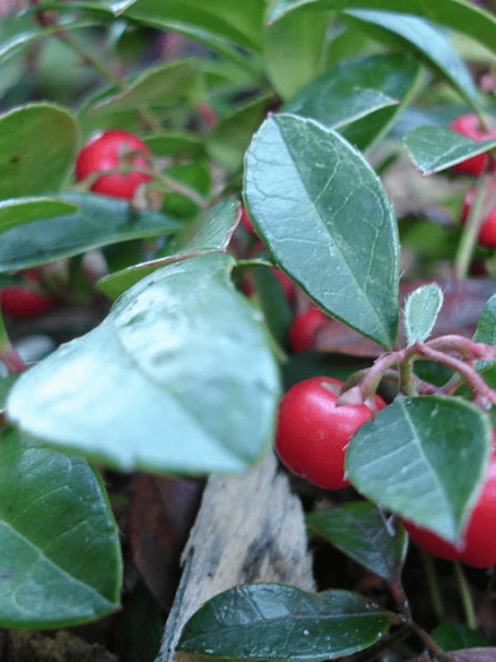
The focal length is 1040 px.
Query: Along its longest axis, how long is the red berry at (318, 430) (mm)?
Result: 10 millimetres
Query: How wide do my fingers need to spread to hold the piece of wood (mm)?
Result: 16 millimetres
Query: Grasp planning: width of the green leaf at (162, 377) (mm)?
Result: 20 millimetres
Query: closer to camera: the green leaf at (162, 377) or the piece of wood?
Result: the green leaf
